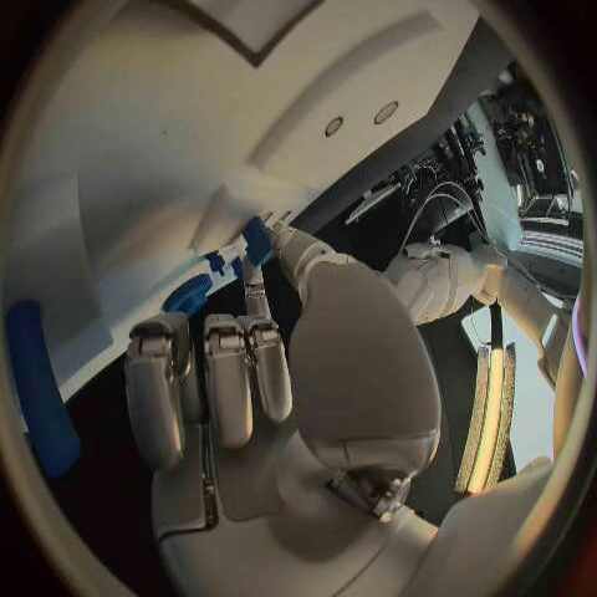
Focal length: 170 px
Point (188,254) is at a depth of 11 centimetres.
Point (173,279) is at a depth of 13 centimetres.
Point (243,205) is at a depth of 10 centimetres.
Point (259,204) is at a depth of 11 centimetres.
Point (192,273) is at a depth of 15 centimetres.
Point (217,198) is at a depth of 8 centimetres.
